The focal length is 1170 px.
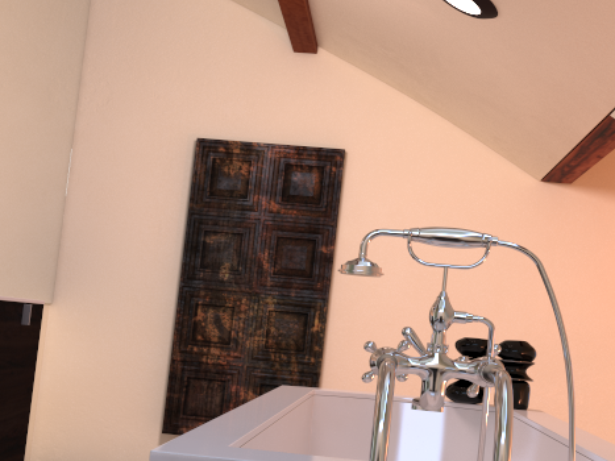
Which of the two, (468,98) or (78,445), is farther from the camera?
(78,445)

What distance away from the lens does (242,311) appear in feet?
16.3

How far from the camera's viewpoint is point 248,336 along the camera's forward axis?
495 cm

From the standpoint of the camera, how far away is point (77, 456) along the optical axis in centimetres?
502

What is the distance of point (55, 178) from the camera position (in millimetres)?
4943

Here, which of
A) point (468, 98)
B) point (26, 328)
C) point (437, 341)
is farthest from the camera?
point (468, 98)

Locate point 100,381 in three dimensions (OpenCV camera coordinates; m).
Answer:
(-0.90, 0.66, 5.04)

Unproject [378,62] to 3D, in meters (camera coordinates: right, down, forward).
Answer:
(0.29, -0.68, 4.80)

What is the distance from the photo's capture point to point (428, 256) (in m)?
5.00

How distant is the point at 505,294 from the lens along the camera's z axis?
4962mm

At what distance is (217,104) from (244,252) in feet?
2.20

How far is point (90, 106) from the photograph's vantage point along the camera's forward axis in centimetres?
517

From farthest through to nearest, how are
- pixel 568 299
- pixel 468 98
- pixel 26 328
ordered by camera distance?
pixel 568 299
pixel 468 98
pixel 26 328

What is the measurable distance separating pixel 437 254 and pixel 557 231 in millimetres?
515

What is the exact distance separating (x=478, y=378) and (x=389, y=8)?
2359 mm

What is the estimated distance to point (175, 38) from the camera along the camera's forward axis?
519cm

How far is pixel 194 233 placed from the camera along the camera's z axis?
5.01 metres

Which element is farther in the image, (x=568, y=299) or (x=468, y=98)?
(x=568, y=299)

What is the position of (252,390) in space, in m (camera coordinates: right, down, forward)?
(-0.24, 0.68, 4.93)

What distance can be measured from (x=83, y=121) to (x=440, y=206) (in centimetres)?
161

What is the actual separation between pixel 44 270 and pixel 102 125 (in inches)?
28.0

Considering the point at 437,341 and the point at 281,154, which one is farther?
the point at 281,154

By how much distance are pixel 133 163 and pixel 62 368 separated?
95 centimetres
